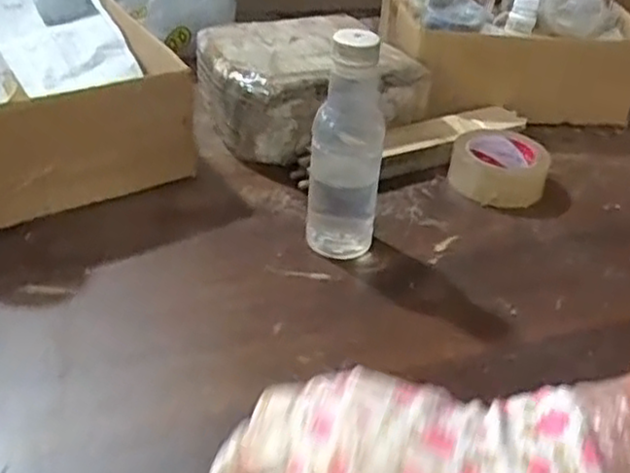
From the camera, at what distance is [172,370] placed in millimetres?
556

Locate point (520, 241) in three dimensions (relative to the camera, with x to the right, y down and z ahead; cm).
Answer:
(21.0, 0.5, 71.5)

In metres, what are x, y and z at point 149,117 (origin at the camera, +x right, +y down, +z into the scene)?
(-0.157, -0.113, 0.683)

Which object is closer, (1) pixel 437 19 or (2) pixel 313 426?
(2) pixel 313 426

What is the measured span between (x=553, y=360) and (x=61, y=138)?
0.469m

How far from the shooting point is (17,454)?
1.579 ft

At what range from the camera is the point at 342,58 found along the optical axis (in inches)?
22.43

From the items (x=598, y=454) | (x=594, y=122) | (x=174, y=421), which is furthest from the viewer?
(x=594, y=122)

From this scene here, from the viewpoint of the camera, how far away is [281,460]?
28.3 cm

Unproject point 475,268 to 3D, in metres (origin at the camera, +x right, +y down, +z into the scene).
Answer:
(0.154, 0.030, 0.673)

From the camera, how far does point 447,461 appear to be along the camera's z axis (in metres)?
0.269

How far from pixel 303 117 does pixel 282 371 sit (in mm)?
297

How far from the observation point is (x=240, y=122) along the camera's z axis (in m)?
0.769

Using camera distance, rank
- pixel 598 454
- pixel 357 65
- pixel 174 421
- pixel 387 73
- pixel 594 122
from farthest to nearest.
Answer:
pixel 594 122 > pixel 387 73 > pixel 357 65 > pixel 174 421 > pixel 598 454

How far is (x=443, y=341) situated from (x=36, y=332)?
32.6 centimetres

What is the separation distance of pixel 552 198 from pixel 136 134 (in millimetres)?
445

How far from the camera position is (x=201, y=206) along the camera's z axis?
73.6 centimetres

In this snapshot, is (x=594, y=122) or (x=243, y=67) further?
(x=594, y=122)

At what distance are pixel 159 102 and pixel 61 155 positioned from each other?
0.101 metres

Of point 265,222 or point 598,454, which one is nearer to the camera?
point 598,454

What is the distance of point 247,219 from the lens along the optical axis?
0.715m

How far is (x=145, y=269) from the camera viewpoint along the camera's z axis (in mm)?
632

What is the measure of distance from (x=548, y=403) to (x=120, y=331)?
0.384 m
